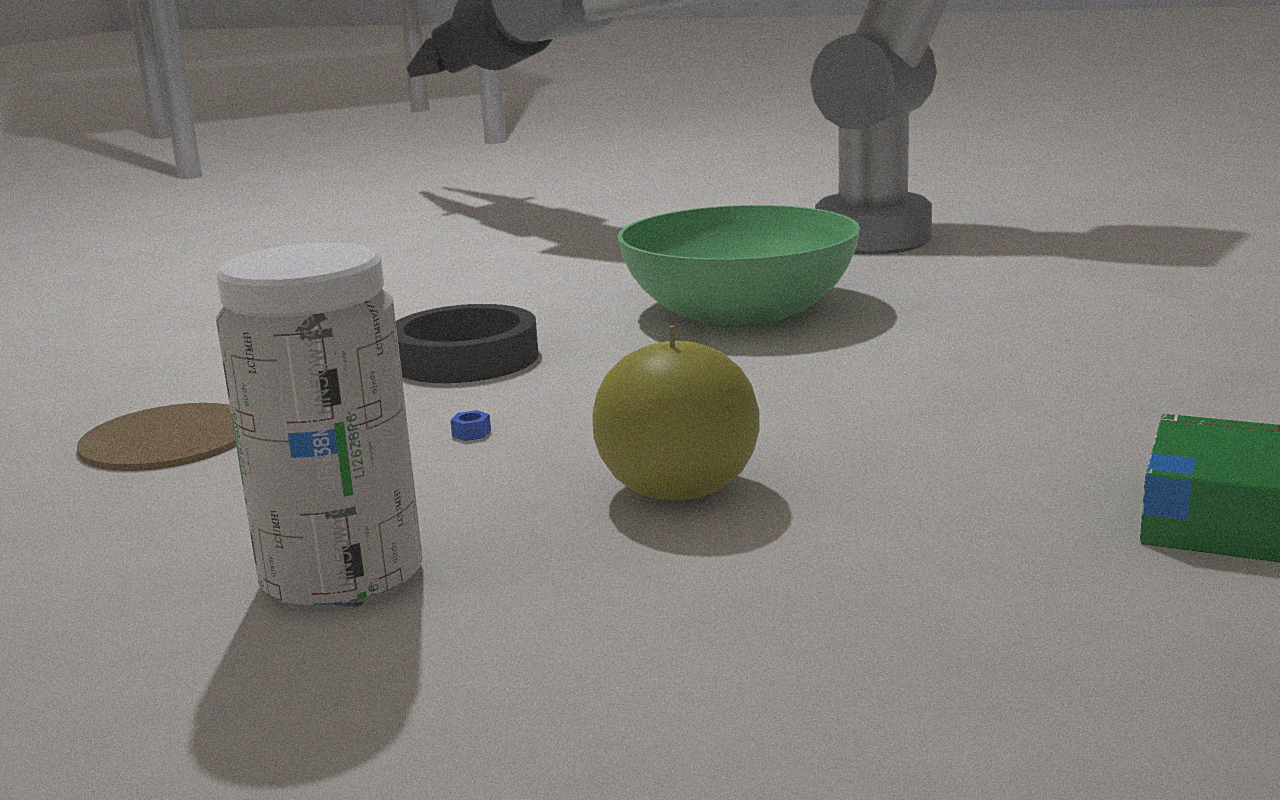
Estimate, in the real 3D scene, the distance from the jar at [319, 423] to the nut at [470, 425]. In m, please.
0.213 m
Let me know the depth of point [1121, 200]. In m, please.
1.245 m
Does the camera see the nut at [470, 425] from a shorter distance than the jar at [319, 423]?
no
